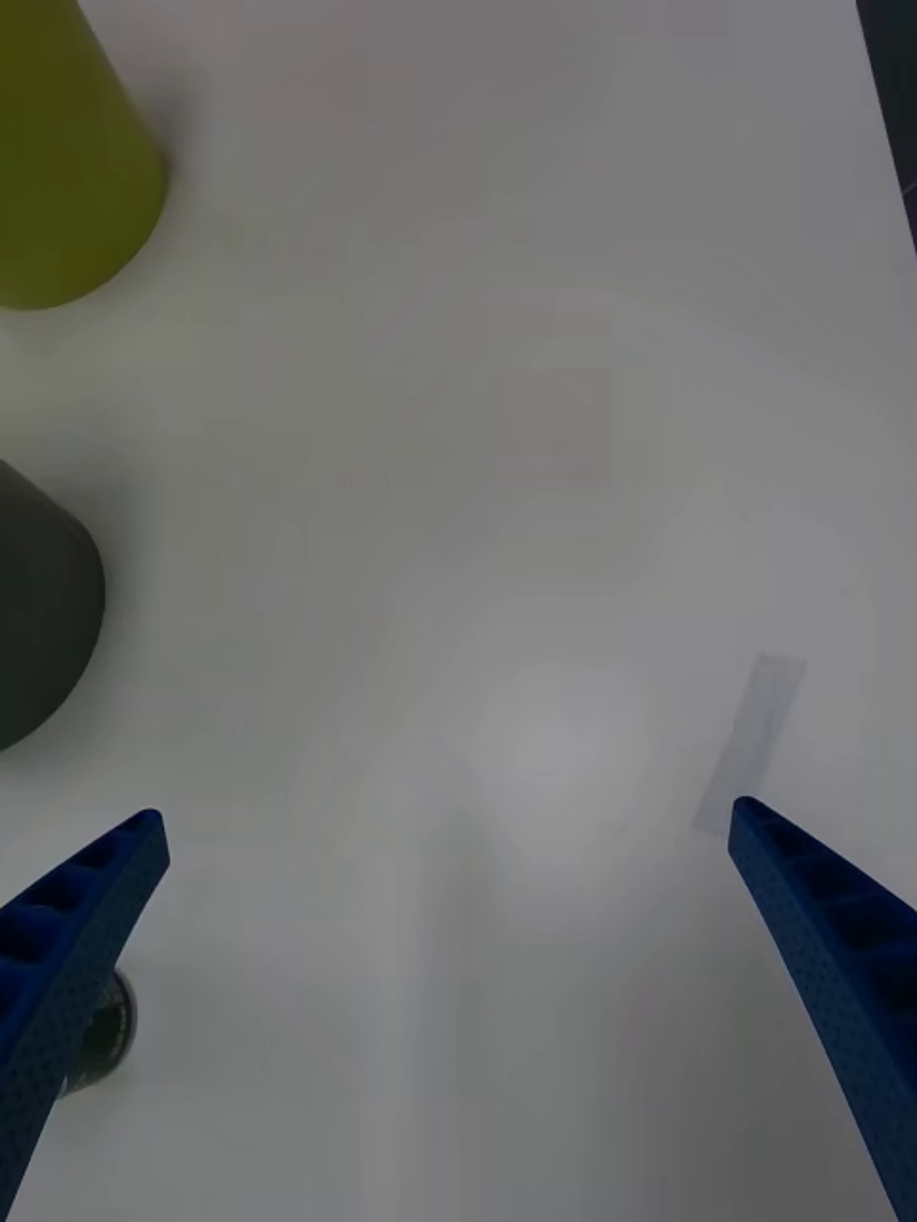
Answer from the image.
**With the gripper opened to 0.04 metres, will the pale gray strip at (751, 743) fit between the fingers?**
Yes

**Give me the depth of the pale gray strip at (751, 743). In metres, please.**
About 0.318 metres

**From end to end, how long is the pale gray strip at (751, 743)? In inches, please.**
About 3.3 inches

